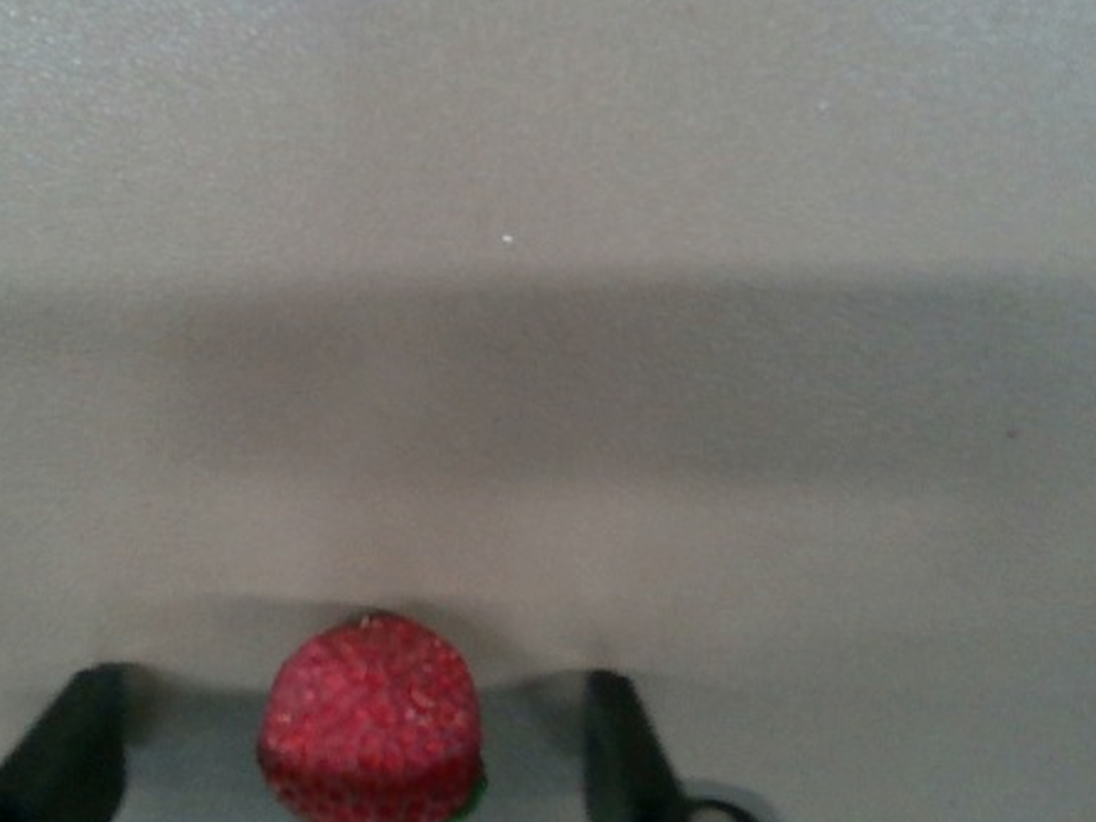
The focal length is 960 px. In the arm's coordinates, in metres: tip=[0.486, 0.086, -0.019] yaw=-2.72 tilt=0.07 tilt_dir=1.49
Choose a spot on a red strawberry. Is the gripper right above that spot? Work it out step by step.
Red strawberry: at (373, 710)
Where the gripper would land: (362, 709)
Error right in the picture ≈ 0.005 m
Error up in the picture ≈ 0.015 m
Picture right, in the arm's axes = (cos(yaw), sin(yaw)) = (cos(-2.72), sin(-2.72)) = (-0.912, -0.409)
Picture up, in the arm's axes = (-sin(yaw), cos(yaw)) = (0.409, -0.912)
Move = error right * picture right + error up * picture up = 0.005 * (-0.912, -0.409) + 0.015 * (0.409, -0.912) = (0.002, -0.016) m
New position = tip + move = (0.486, 0.086) + (0.002, -0.016) = (0.488, 0.070) m
Length of the move = sqrt(0.002^2 + (-0.016)^2) = 0.016 m
Lined up (within 0.02 m)? 0.016 < 0.02, so yes
